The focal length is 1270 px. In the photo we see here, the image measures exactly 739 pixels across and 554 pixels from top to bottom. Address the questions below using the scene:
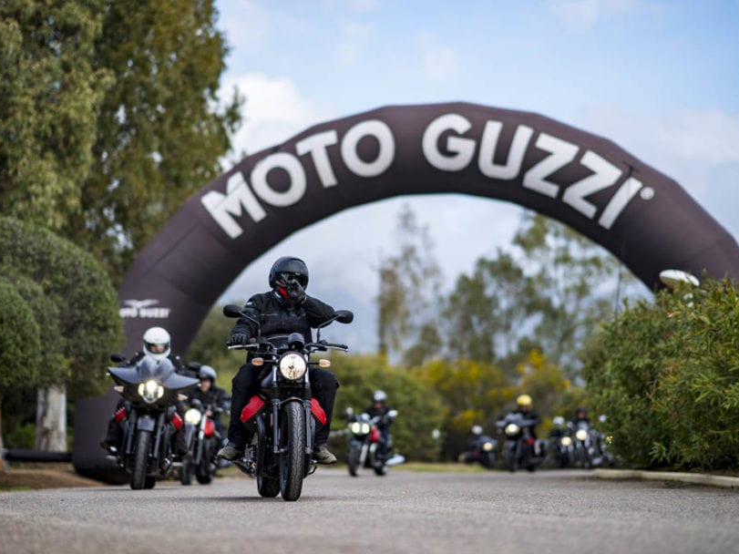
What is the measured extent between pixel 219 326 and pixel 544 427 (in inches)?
516

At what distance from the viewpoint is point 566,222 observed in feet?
64.6

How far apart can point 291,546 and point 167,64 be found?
22167 mm

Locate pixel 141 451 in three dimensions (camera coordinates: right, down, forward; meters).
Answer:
(-2.25, 1.72, 12.48)

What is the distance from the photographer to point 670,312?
49.7ft

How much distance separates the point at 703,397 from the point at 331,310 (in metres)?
4.05

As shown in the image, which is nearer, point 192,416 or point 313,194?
point 192,416

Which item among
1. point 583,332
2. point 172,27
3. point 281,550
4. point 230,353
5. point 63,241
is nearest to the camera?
point 281,550

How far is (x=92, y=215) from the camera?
87.1ft

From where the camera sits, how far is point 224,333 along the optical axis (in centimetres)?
4795

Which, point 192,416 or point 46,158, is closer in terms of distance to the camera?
point 192,416

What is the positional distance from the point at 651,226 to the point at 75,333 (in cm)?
860

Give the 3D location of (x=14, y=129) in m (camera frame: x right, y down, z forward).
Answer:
(-5.73, -2.37, 20.33)

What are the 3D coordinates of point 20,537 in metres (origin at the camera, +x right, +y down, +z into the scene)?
(-1.73, 1.29, 6.26)

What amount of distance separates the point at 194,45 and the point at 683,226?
501 inches

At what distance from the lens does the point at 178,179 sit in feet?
90.9

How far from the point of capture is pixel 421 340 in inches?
2521

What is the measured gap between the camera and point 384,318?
209 feet

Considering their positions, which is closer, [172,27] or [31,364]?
[31,364]

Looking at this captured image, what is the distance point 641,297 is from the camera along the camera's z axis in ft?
57.0

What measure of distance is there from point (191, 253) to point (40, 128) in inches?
134

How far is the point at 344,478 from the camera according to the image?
2107 cm

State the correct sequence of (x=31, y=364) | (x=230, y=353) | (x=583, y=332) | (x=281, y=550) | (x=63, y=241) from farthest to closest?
1. (x=583, y=332)
2. (x=230, y=353)
3. (x=63, y=241)
4. (x=31, y=364)
5. (x=281, y=550)
